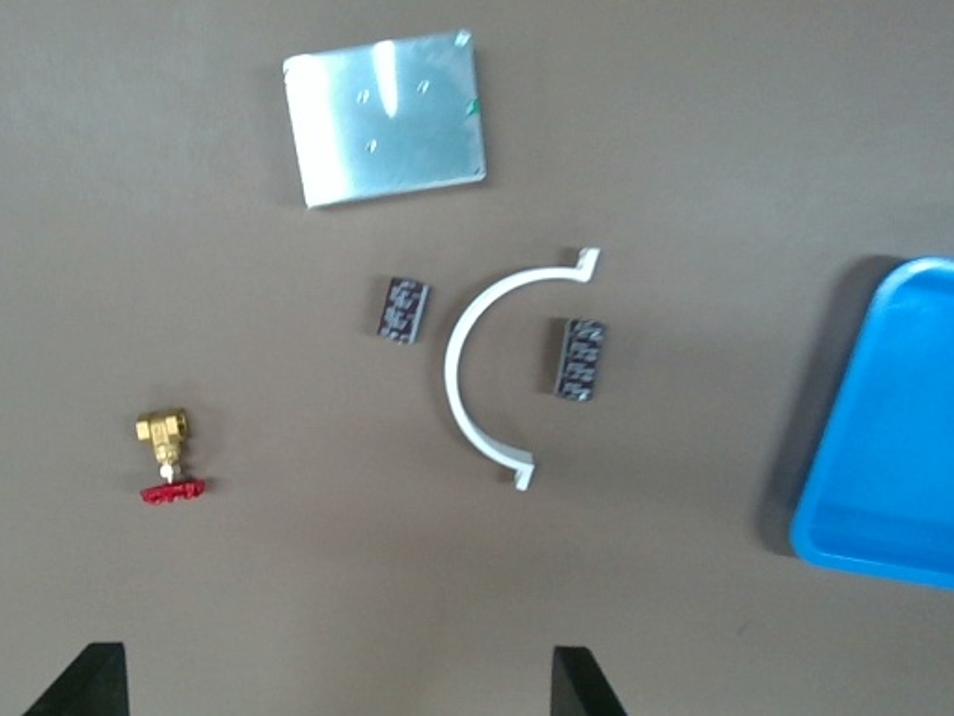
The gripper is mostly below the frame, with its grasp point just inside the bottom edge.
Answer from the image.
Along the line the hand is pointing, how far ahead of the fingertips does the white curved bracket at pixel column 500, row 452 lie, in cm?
Only counting the approach direction, the white curved bracket at pixel column 500, row 452 is forward of the fingertip plane by 42.6 centimetres.
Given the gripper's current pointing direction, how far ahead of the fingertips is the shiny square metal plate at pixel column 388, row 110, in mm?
Projected onto the approach axis, the distance from the fingertips to the shiny square metal plate at pixel column 388, row 110 comes to 364 millimetres.
